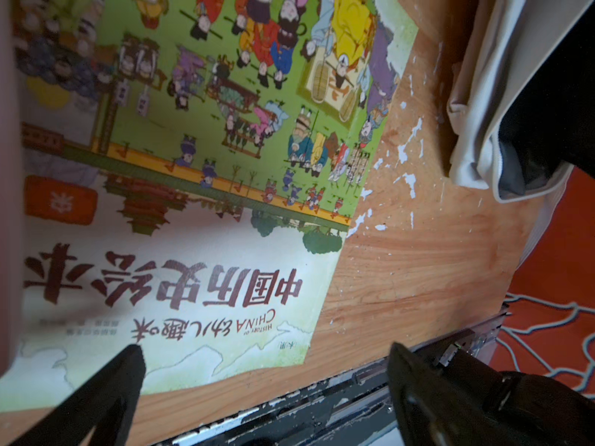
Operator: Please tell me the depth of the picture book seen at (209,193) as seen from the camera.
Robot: roughly 12.4 cm
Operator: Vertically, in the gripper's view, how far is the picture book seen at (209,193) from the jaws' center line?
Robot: 4.1 cm up
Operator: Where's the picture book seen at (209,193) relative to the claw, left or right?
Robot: left
